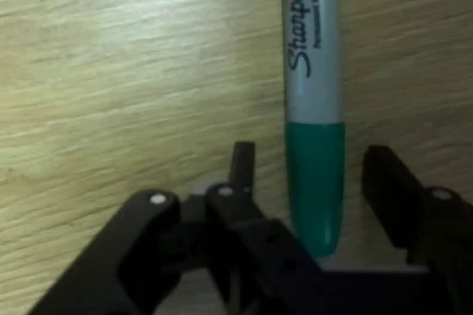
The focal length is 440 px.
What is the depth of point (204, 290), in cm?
17.6
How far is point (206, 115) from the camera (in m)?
0.165
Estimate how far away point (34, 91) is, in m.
0.159
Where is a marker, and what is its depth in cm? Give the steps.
Pixel: (322, 166)
Edge pixels: (285, 86), (342, 85)
Apparent span = √((342 − 285)² + (86 − 85)²) = 57 px
Real span ≈ 2.0 cm
Distance = focal length × real span / apparent span = 440 × 2.0 / 57 = 15.4 cm
